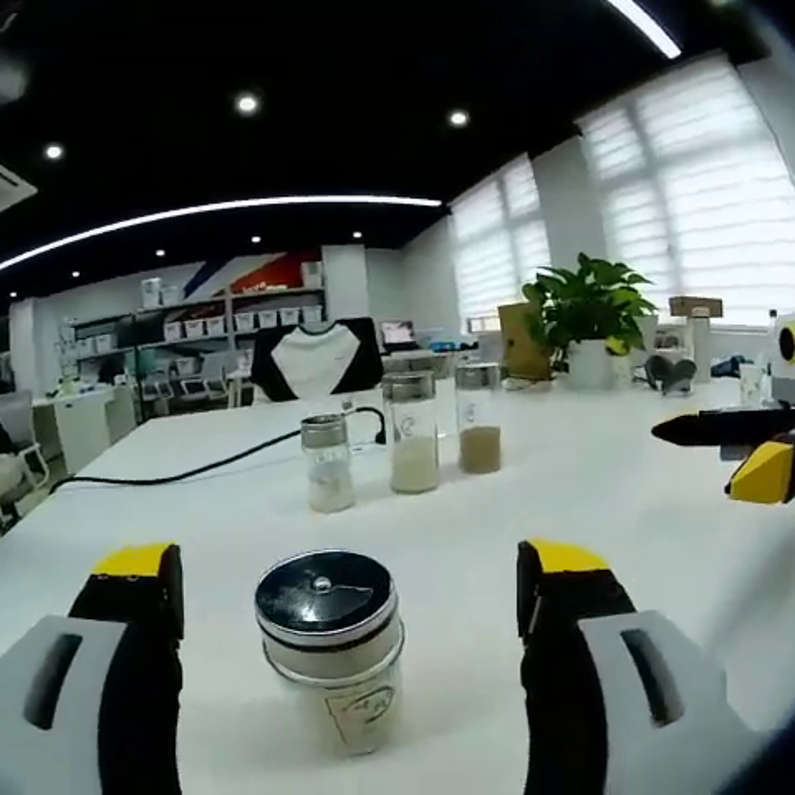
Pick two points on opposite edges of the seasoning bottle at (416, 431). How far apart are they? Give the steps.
Physical size ≈ 4.9 cm
Endpoints: (388, 433), (436, 431)
Size in pixels = √((436 - 388)² + (433 - 431)²) = 48 px
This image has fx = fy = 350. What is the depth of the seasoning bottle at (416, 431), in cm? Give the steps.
Depth = focal length × physical size / size in pixels = 350 × 4.9 / 48 = 35.7 cm
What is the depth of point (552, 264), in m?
2.527
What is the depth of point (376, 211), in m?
4.649
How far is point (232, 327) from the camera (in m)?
4.717
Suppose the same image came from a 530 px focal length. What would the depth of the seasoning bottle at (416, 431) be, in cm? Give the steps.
Depth = focal length × physical size / size in pixels = 530 × 4.9 / 48 = 54.1 cm
